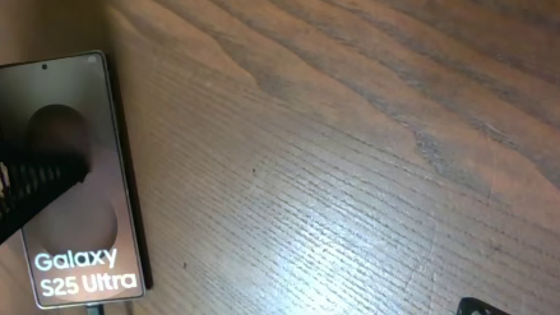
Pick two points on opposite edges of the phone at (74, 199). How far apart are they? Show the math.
Real size ≈ 15.8 cm
Opposite edges: (45, 61), (97, 303)
Size in the image = √((97 - 45)² + (303 - 61)²) = 248 px
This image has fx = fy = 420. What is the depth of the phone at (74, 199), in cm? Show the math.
Distance from the camera = focal length × real size / size in the image = 420 × 15.8 / 248 = 26.8 cm
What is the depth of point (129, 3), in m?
0.240
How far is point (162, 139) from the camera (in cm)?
24.9
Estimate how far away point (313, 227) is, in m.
0.206
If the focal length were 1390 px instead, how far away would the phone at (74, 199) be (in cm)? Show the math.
Distance from the camera = focal length × real size / size in the image = 1390 × 15.8 / 248 = 88.6 cm
